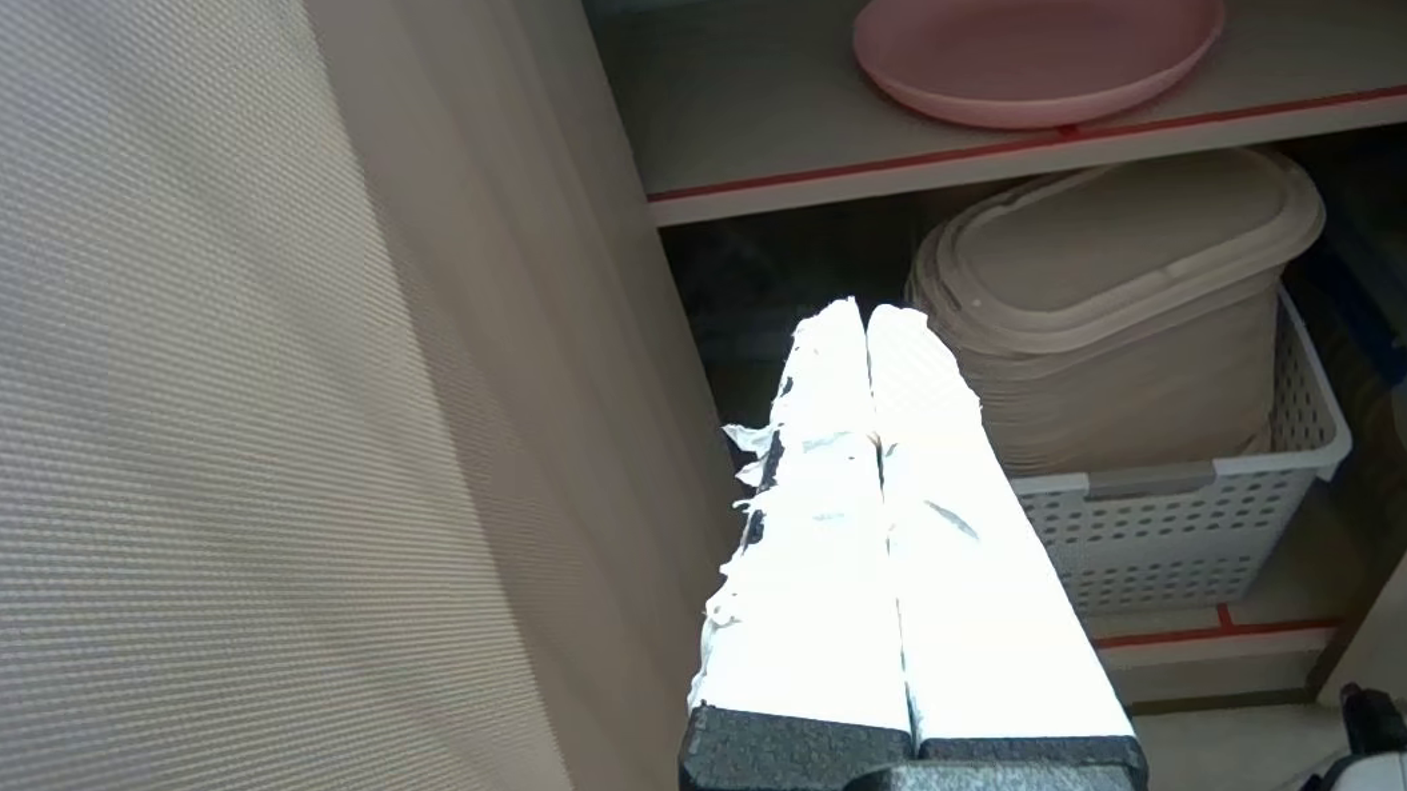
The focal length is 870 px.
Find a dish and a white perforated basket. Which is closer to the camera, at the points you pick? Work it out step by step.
Dish: at (1040, 30), depth ≈ 50.1 cm
White perforated basket: at (1178, 526), depth ≈ 59.3 cm
Compare the depths: 50.1 < 59.3
Closer: dish
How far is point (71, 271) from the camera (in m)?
0.135
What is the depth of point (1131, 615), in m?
0.675
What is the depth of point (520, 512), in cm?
27.2
